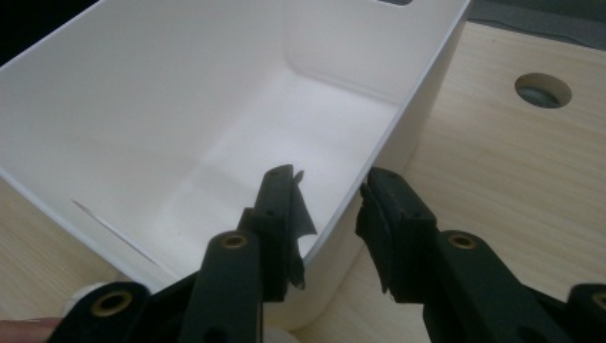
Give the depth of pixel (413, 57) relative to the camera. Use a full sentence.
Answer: Pixel (413, 57) lies at roughly 26.6 cm from the camera.
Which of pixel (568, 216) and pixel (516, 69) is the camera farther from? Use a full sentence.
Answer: Ranking pixel (568, 216) and pixel (516, 69) by depth, the farther comes out as pixel (516, 69).
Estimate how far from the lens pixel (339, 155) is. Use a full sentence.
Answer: Pixel (339, 155) is at a depth of 27.6 cm.
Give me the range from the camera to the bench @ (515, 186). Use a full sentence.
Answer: The estimated depth of the bench @ (515, 186) from the camera is 25.1 cm.
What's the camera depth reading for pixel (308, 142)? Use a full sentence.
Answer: The range from the camera to pixel (308, 142) is 28.5 cm.
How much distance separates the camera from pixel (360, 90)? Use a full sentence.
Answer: The depth at pixel (360, 90) is 30.9 cm.
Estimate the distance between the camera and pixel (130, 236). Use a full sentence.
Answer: The camera sees pixel (130, 236) at a depth of 24.3 cm.
